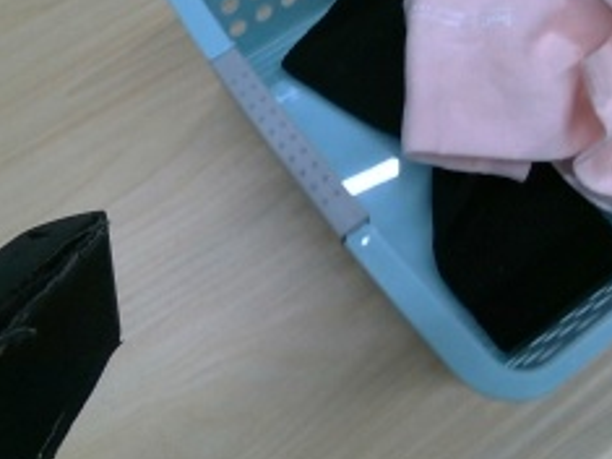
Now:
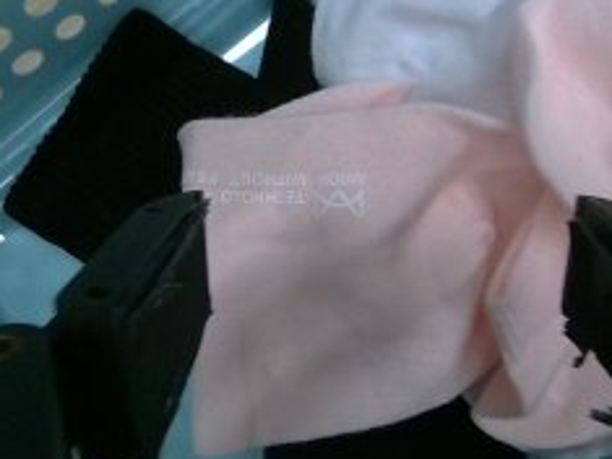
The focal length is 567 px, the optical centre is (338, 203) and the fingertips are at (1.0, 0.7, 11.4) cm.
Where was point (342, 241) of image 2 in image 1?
[497, 38]
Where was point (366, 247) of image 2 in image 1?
[511, 40]
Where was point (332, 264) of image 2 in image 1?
[491, 50]
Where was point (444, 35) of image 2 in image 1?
out of view
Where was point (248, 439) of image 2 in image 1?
[437, 148]
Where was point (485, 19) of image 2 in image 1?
out of view
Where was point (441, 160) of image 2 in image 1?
[552, 4]
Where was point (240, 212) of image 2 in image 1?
[440, 26]
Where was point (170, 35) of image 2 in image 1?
out of view
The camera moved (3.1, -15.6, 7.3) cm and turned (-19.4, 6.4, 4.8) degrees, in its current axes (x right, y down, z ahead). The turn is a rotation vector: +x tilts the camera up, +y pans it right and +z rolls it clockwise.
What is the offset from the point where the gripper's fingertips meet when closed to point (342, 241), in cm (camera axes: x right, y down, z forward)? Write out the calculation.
Match in image 1: (497, 38)
Lens distortion: small
Corrected for the turn = (497, 38) rotated by (19.4, -6.4, -4.8) degrees = (427, -208)
Parallax in y = -208 - 241 = -449 px
Pixels from centre = -208 - 203 = -411 px
Depth = (focal length · move down - pixels from centre · move ahead) / parallax = (567 · (-15.6) - (-411) · 7.3) / (-449) = (-8845.2 - (-3000.3)) / (-449) = -5844.9 / (-449) = 13.0 cm
Right of the camera = (x - centre x) · depth / focal length = (342 - 338) · 13.0 / 567 = 0.1 cm
Down from the camera = (y - centre y) · depth / focal length = (241 - 203) · 13.0 / 567 = 0.9 cm
From the fingertips = (right, down, depth) - fingertips = (0.1, 0.9, 13.0) - (1.0, 0.7, 11.4) = (-0.9, 0.2, 1.6) cm
Would closing now pinch that exact spot? no
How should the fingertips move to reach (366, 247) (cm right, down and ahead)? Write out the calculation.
Match in image 1: (511, 40)
Lens distortion: small
Corrected for the turn = (511, 40) rotated by (19.4, -6.4, -4.8) degrees = (443, -206)
Parallax in y = -206 - 247 = -453 px
Pixels from centre = -206 - 203 = -409 px
Depth = (focal length · move down - pixels from centre · move ahead) / parallax = (567 · (-15.6) - (-409) · 7.3) / (-453) = (-8845.2 - (-2985.7)) / (-453) = -5859.5 / (-453) = 12.9 cm
Right of the camera = (x - centre x) · depth / focal length = (366 - 338) · 12.9 / 567 = 0.6 cm
Down from the camera = (y - centre y) · depth / focal length = (247 - 203) · 12.9 / 567 = 1.0 cm
From the fingertips = (right, down, depth) - fingertips = (0.6, 1.0, 12.9) - (1.0, 0.7, 11.4) = (-0.4, 0.3, 1.5) cm
Would closing now pinch that exact spot? maybe
